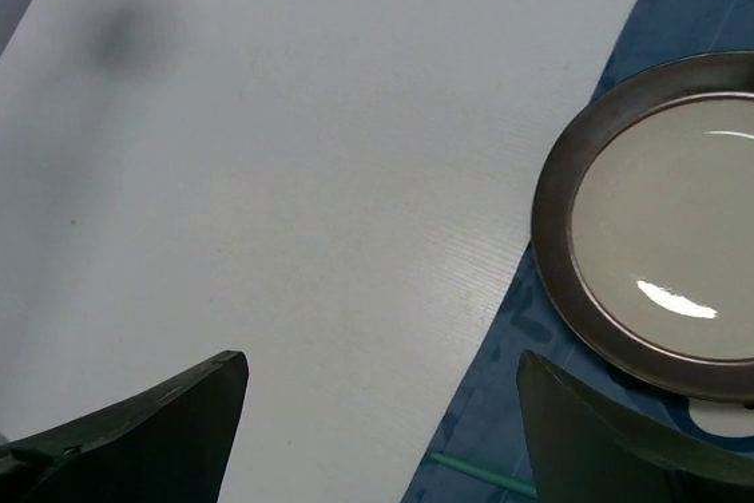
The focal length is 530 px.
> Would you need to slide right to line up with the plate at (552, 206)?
Yes
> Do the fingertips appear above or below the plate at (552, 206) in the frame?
Below
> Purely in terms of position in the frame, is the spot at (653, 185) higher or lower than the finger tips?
Higher
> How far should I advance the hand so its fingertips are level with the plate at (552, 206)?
19.5 centimetres
